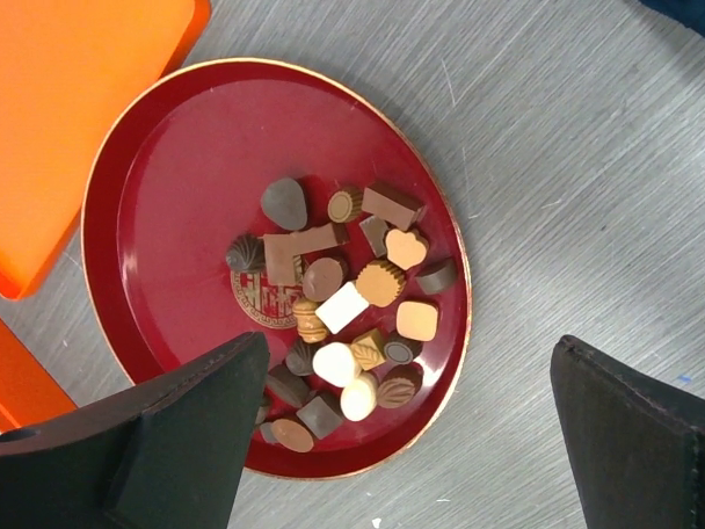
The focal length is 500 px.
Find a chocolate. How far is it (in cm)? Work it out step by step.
Position in the image: (282, 200)
Opposite edges: (278, 180), (288, 229)
Size in the image = √((288 - 278)² + (229 - 180)²) = 50 px
True size ≈ 3.2 cm
Distance from the camera = focal length × true size / size in the image = 500 × 3.2 / 50 = 32.0 cm
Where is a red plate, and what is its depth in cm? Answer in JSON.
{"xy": [241, 122], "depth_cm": 34.1}
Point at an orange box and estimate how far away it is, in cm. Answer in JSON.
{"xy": [43, 64], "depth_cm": 37.2}
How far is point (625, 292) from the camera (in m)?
0.307
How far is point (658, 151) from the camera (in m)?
0.281
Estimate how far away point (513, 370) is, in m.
0.340
